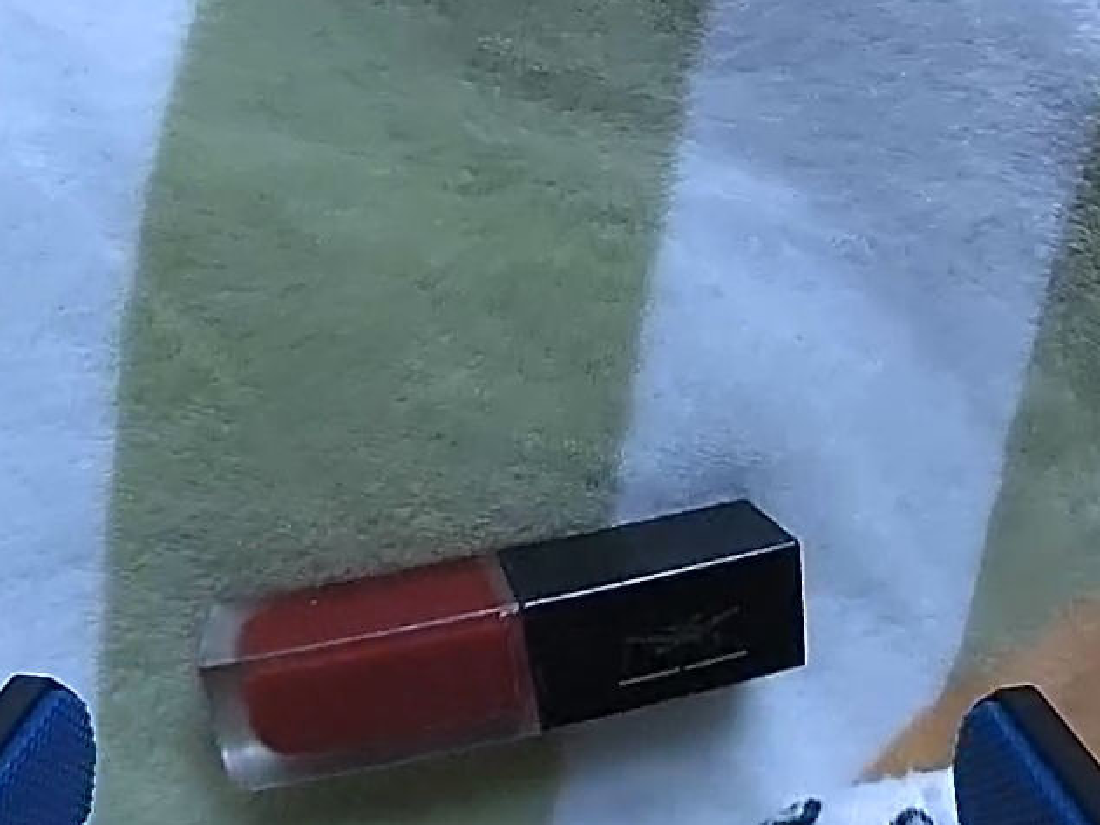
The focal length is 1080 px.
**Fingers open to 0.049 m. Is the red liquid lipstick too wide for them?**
nope

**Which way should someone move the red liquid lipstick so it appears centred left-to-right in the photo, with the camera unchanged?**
right

